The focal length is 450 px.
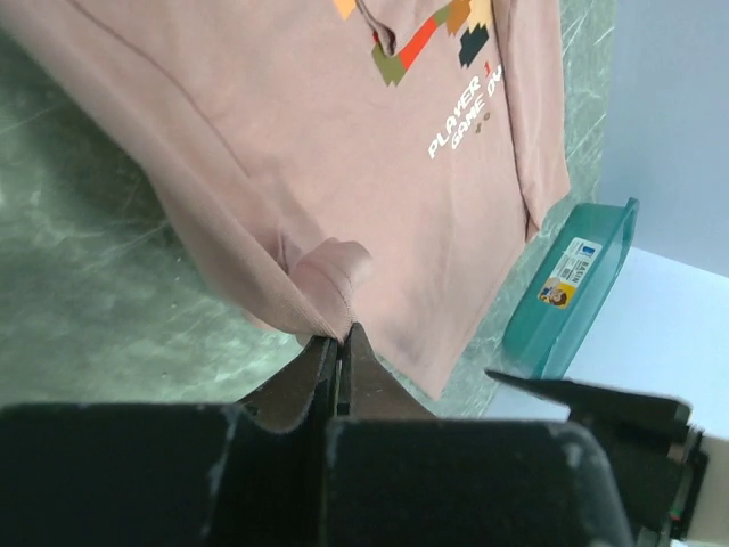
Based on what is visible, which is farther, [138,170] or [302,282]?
[138,170]

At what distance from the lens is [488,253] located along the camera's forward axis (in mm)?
540

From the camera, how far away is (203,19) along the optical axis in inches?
7.46

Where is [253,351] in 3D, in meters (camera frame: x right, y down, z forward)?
(-0.074, 0.051, 0.300)

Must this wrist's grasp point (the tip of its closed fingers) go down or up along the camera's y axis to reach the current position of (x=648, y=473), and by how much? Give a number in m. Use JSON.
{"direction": "down", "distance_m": 0.093}

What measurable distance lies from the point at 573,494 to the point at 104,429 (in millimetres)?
34

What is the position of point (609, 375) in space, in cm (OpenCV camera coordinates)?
(47.1, 18.9, 84.3)

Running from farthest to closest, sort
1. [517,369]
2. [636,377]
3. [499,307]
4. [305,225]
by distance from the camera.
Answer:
[636,377], [517,369], [499,307], [305,225]

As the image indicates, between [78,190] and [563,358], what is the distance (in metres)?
0.870

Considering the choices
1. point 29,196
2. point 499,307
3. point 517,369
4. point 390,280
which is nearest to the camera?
point 29,196

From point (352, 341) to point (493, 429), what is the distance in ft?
0.288

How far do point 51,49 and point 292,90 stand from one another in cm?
11.3

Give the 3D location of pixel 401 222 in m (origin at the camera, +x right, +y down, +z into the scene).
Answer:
(0.032, -0.044, 0.371)

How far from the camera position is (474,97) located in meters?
0.380

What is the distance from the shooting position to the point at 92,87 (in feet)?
0.535

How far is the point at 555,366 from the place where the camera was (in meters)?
0.856

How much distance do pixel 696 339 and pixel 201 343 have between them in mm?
907

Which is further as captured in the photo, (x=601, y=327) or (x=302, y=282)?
(x=601, y=327)

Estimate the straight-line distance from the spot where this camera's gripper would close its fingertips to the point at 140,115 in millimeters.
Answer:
121

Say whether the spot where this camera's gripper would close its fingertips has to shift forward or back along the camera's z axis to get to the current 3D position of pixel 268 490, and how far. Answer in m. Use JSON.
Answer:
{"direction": "back", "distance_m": 0.099}

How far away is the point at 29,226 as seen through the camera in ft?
0.571

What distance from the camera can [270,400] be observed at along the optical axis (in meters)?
0.080

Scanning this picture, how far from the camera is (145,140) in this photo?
0.178 metres

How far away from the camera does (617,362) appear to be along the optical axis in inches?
33.36

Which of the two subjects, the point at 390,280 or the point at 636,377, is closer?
the point at 390,280

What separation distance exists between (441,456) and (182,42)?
0.684ft

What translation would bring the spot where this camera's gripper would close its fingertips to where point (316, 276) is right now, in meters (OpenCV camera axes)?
(-0.010, -0.018, 0.002)
